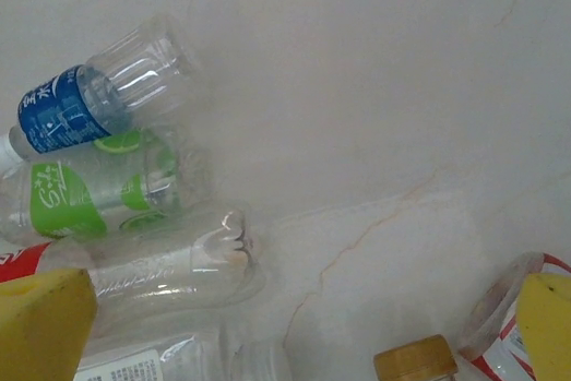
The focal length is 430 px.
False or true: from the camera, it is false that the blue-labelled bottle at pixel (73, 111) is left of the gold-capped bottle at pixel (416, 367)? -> False
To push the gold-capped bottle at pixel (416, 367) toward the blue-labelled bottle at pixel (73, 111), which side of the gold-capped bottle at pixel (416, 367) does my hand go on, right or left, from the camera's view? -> Right
